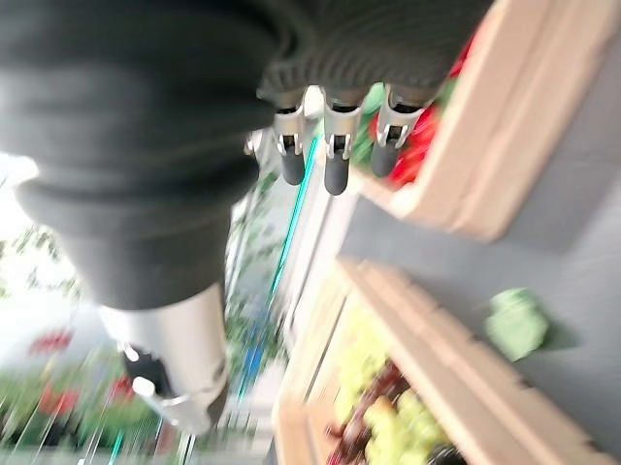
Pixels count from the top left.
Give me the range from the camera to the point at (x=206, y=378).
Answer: 9.2 cm
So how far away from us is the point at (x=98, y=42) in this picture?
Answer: 4.2 cm
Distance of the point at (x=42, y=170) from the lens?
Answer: 5.4 cm
